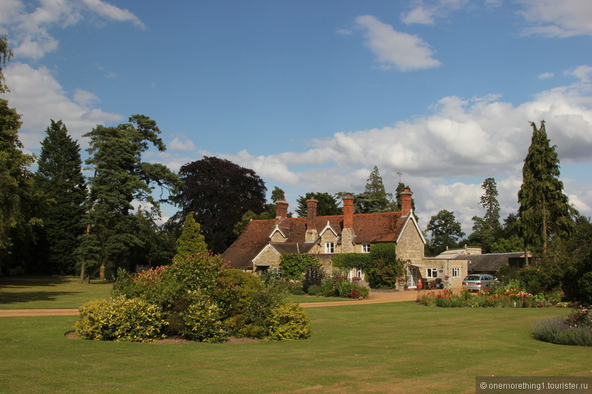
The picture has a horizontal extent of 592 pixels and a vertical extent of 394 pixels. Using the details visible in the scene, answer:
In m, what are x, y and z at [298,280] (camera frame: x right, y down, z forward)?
(0.20, 7.12, 43.75)

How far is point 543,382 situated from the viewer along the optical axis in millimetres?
8555

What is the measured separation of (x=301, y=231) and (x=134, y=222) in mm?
16558

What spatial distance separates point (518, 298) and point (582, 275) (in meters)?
3.42

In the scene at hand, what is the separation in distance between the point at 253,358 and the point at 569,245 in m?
26.0

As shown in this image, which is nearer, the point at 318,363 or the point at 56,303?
the point at 318,363

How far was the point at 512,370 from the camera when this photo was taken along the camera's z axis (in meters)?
9.69

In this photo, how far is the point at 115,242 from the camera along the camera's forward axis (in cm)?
4872

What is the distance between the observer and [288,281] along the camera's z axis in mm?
41500

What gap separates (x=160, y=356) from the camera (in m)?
10.9

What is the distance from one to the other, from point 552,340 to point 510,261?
37074 mm

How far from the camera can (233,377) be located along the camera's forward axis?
29.0ft

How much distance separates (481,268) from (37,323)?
174ft

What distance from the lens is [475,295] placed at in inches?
1069

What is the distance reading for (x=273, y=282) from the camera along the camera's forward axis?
661 inches

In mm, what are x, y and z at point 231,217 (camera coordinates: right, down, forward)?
(-7741, 2472, 61000)

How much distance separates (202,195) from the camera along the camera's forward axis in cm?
6100

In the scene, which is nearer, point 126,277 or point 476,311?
point 126,277

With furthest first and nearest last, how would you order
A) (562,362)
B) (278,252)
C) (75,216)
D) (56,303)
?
1. (75,216)
2. (278,252)
3. (56,303)
4. (562,362)

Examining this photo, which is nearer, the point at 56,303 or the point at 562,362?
the point at 562,362

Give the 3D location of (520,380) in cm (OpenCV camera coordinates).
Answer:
(384, 314, 877)

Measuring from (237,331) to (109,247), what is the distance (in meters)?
37.1

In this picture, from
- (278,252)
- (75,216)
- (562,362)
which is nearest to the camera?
(562,362)
